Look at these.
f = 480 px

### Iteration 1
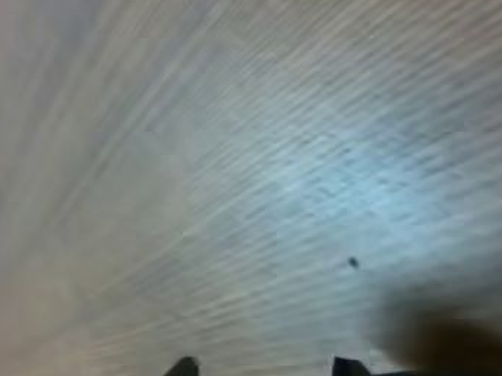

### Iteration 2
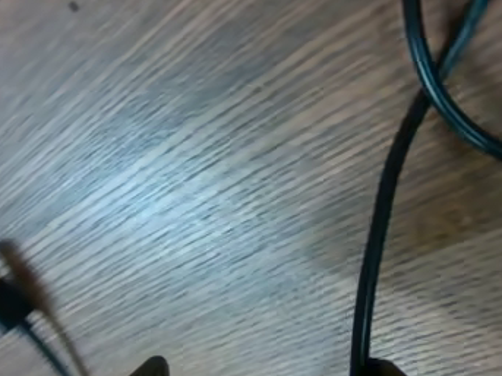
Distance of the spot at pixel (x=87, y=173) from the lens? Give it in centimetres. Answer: 15 cm.
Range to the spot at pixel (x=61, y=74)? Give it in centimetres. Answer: 14 cm.
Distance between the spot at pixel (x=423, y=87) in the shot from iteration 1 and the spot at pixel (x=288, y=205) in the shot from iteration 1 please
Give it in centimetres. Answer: 5 cm.
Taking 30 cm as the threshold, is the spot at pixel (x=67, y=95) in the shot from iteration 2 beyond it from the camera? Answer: Nope.
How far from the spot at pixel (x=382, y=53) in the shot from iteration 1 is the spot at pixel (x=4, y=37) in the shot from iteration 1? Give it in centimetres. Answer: 25 cm.
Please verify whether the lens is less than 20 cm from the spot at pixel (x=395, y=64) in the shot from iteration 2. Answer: Yep.
